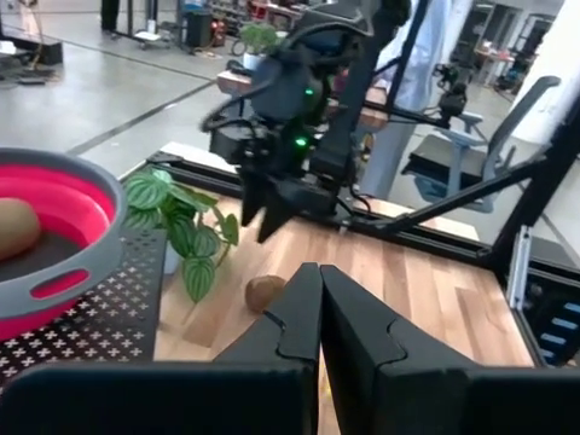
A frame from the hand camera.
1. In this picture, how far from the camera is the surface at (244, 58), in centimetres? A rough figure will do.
192 centimetres, roughly.
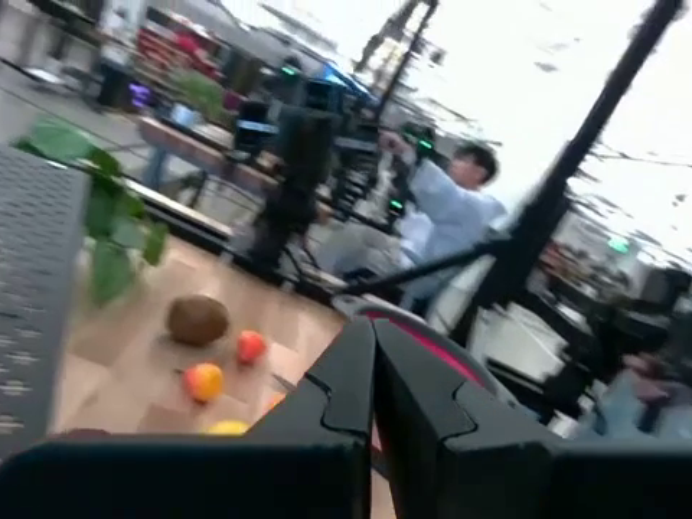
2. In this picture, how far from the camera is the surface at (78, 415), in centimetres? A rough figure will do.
30 centimetres, roughly.
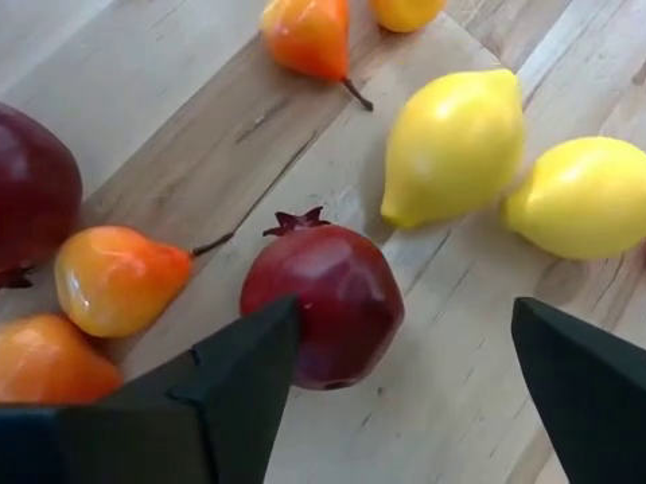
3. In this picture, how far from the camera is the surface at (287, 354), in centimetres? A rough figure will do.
10 centimetres, roughly.
